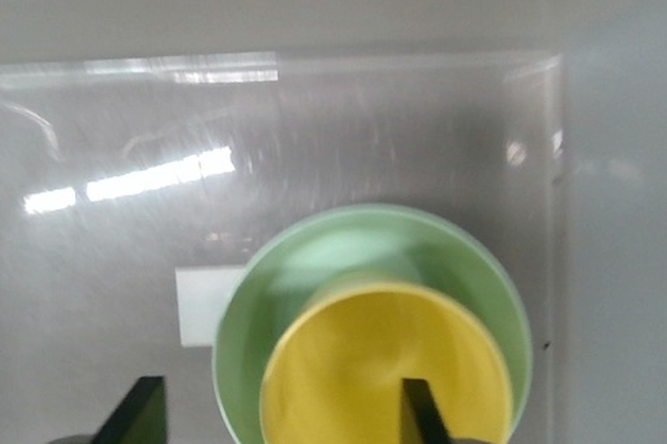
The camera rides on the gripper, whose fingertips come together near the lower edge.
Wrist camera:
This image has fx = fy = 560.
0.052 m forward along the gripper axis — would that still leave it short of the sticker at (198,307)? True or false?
true
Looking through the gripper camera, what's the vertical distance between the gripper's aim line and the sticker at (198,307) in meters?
up 0.010 m
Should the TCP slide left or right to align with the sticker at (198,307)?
left
